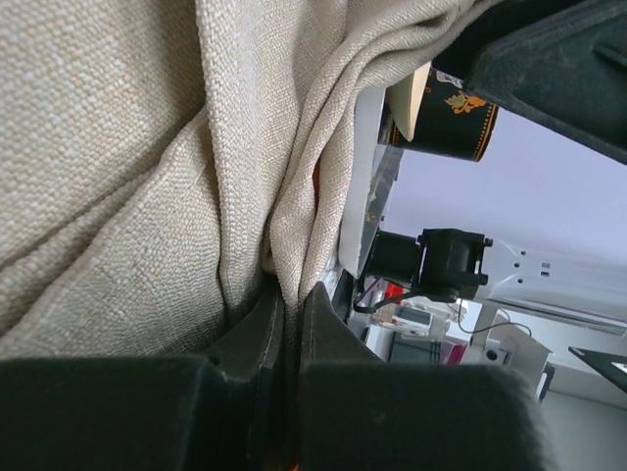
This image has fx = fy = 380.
To line the gripper up with the cloth at <151, 203>, it needs to move 0.9 inches left.
